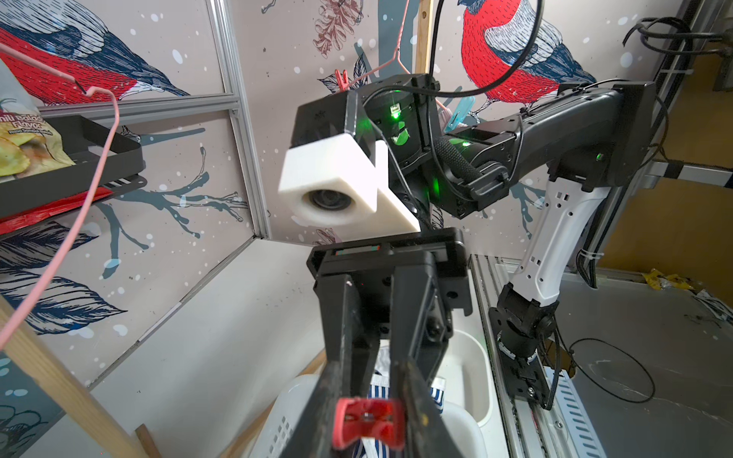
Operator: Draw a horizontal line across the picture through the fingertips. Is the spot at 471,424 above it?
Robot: no
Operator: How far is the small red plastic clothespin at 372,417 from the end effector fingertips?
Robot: 1.8 cm
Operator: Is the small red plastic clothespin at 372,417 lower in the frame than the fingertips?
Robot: yes
